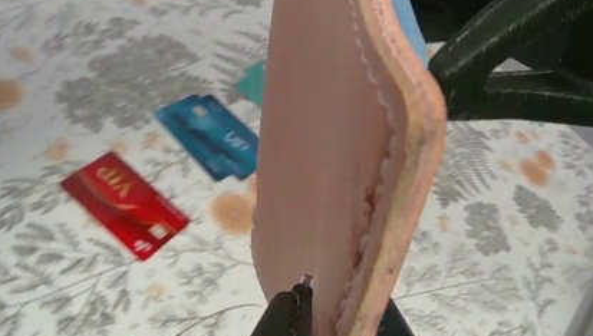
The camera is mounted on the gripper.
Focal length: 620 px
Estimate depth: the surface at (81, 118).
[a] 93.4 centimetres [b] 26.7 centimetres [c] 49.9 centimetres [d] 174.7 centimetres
c
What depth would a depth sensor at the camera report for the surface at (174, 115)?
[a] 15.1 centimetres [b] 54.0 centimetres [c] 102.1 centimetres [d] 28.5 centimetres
b
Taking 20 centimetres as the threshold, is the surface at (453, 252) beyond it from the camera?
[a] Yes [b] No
a
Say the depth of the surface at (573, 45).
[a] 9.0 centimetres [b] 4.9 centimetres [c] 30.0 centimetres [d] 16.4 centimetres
d
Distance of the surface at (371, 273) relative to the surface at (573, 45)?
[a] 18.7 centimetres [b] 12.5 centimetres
b
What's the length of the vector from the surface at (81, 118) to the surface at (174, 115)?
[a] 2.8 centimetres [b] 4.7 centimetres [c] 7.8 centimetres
c
